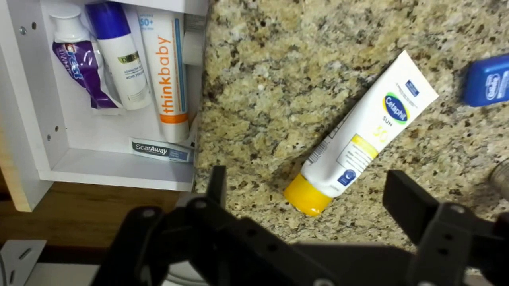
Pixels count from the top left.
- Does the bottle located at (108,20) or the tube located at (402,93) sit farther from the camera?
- The bottle
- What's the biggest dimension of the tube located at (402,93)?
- ~6.4 in
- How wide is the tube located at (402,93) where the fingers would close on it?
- ~1.7 in
